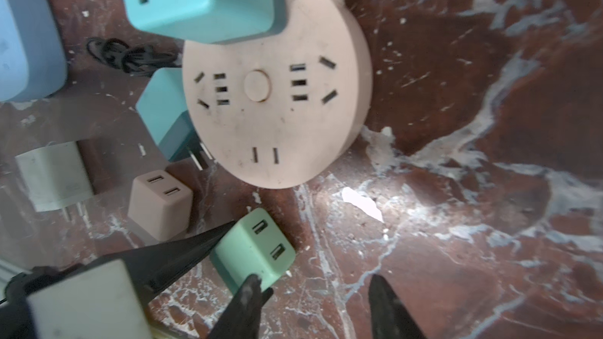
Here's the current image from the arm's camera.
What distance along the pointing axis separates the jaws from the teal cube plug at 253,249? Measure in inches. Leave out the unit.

1.9

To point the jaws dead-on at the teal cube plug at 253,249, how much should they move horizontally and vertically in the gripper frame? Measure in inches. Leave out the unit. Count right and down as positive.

-1.4, 1.5

